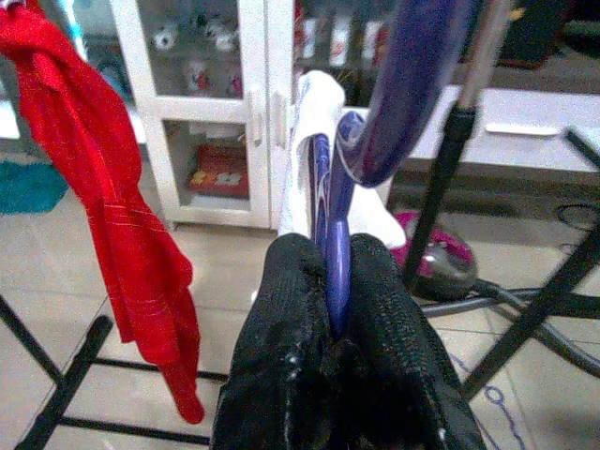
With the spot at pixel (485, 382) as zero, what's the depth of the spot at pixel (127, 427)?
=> ~124 millimeters.
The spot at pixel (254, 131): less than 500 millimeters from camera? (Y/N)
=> N.
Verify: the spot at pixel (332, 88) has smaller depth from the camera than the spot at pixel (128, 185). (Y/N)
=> Y.
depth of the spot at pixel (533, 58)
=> ~855 millimeters.
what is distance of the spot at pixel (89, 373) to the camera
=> ~840 millimeters.
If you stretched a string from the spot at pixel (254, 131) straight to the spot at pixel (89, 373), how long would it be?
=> ~681 millimeters.
